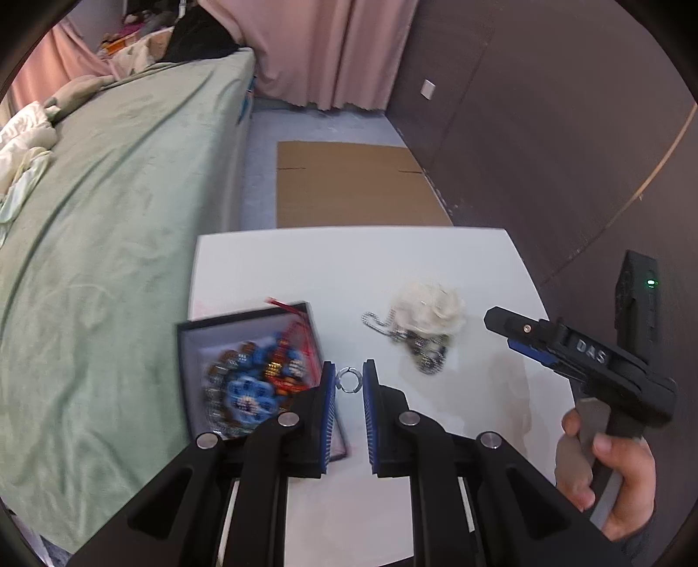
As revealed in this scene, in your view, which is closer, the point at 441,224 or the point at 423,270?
the point at 423,270

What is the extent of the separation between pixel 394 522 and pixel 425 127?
4.657 ft

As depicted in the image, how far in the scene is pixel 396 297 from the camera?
0.936 feet

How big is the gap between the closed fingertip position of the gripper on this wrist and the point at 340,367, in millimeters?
113

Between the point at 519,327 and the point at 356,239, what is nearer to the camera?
the point at 519,327

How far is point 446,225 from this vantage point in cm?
102.3

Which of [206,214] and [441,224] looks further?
[441,224]

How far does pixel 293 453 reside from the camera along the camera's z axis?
68mm

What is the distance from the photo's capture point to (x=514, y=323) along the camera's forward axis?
0.160 m

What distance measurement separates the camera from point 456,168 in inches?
36.90

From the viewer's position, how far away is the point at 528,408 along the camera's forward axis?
24.5 cm

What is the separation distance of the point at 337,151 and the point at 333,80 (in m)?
0.499

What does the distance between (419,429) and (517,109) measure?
3.134 ft

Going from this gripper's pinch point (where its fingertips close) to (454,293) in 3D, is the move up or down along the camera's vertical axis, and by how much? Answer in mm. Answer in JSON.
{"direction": "up", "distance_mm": 40}

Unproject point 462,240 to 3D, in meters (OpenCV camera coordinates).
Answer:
(0.158, -0.081, 0.346)

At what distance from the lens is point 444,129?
94.7cm

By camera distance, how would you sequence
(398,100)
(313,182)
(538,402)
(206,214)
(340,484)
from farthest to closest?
(398,100), (313,182), (206,214), (538,402), (340,484)

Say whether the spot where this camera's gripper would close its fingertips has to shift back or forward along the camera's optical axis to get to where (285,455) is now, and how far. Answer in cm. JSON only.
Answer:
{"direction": "back", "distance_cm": 6.4}

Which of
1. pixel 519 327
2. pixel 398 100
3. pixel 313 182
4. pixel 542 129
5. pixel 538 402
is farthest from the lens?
pixel 398 100

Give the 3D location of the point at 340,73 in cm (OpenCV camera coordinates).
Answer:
(-4.9, -123.2, 108.3)

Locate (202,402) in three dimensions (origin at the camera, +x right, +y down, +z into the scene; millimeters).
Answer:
(-111, 79, 171)

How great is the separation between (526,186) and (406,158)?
0.743 meters

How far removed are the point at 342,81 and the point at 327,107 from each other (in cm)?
19.2

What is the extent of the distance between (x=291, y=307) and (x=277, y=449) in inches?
5.36

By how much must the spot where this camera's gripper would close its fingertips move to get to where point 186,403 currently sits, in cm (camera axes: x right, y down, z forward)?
(-11.1, 3.7, 1.9)

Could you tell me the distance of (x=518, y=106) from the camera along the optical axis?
55.4cm

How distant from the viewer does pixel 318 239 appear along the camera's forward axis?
0.302m
